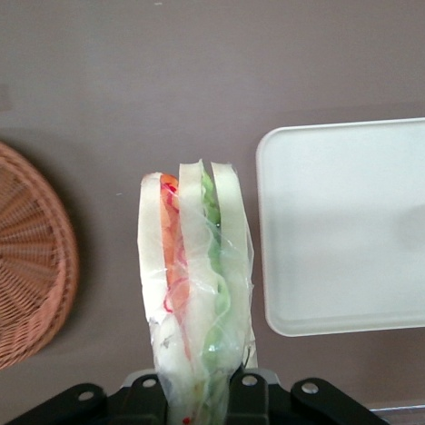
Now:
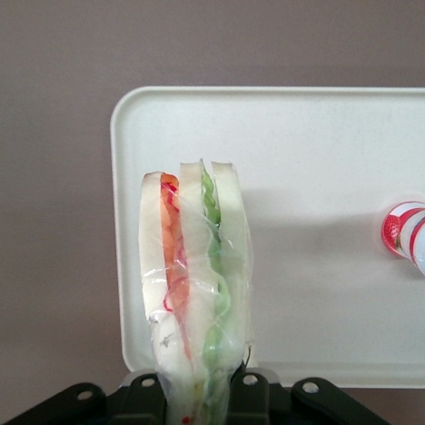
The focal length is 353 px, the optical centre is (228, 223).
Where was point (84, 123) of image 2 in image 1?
[235, 155]
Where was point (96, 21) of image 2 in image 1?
[243, 84]
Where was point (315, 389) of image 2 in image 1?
on the gripper
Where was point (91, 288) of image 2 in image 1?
hidden
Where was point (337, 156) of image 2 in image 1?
[412, 164]
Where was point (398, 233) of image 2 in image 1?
out of view
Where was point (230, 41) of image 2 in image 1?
[335, 91]
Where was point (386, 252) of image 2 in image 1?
out of view
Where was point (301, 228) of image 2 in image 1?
[389, 216]
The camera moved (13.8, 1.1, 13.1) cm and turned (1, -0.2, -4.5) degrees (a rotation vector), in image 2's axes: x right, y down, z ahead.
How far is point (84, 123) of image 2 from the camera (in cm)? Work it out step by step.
In image 1: (235, 155)
Lens distortion: small
With the camera's turn undone = (235, 155) rotated by (-1, 0.2, 4.5) degrees = (241, 162)
Shift in x = 241 - 84 = 157 px
Pixels from centre = 241 - 228 = 13 px
Depth = (focal length · move right - pixels from centre · move ahead) / shift = (353 · 13.8 - 13 · 13.1) / 157 = (4871.4 - 170.3) / 157 = 4701.1 / 157 = 29.9 cm
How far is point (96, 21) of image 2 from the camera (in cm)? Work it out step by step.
In image 1: (243, 84)
Lens distortion: small
With the camera's turn undone = (243, 84) rotated by (-1, 0.2, 4.5) degrees = (255, 93)
Shift in x = 255 - 96 = 159 px
Pixels from centre = 255 - 228 = 27 px
Depth = (focal length · move right - pixels from centre · move ahead) / shift = (353 · 13.8 - 27 · 13.1) / 159 = (4871.4 - 353.7) / 159 = 4517.7 / 159 = 28.4 cm
